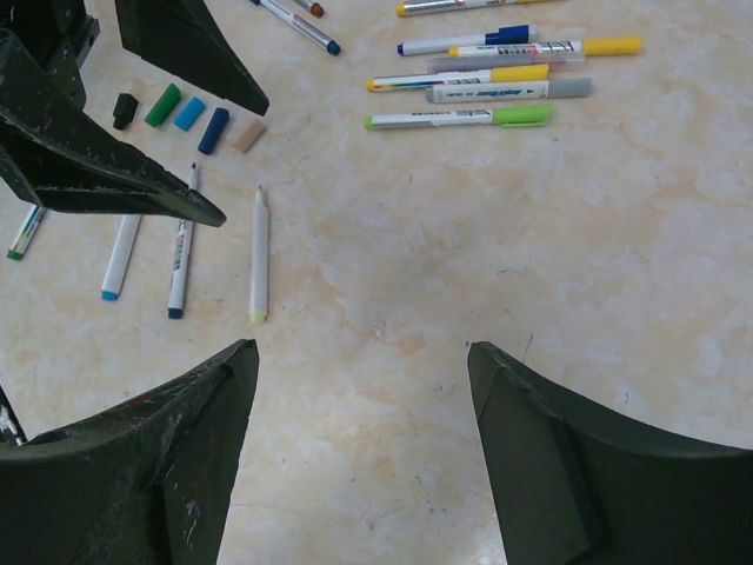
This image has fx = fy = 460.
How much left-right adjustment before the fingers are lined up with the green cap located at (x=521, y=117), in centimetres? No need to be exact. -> right by 11 centimetres
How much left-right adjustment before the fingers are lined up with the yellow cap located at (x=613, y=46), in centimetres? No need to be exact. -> right by 18 centimetres
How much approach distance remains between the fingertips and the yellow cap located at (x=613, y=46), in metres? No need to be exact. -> 0.28 metres
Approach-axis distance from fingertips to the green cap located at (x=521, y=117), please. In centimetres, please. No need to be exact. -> 24 centimetres
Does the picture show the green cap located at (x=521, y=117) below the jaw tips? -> no
